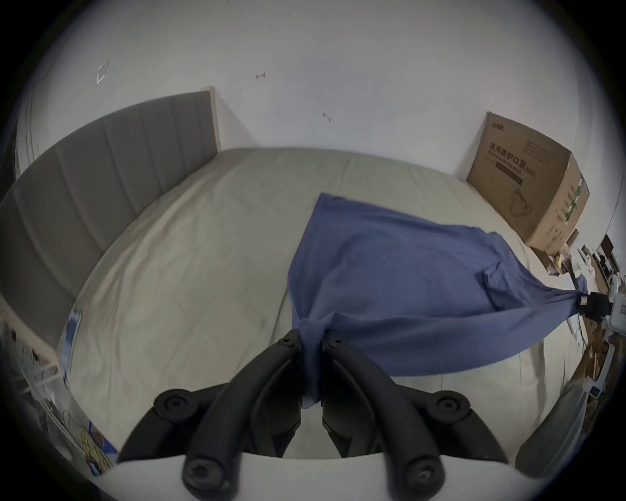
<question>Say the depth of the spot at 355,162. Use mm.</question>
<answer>714 millimetres</answer>
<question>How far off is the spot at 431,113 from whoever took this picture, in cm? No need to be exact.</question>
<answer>66 centimetres</answer>
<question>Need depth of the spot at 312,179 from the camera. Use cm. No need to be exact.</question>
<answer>55 centimetres</answer>
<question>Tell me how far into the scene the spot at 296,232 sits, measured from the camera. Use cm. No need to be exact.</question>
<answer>37 centimetres</answer>
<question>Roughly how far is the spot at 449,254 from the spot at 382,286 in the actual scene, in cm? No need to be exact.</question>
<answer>19 centimetres</answer>
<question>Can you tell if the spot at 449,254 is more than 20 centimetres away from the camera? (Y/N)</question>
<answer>Y</answer>
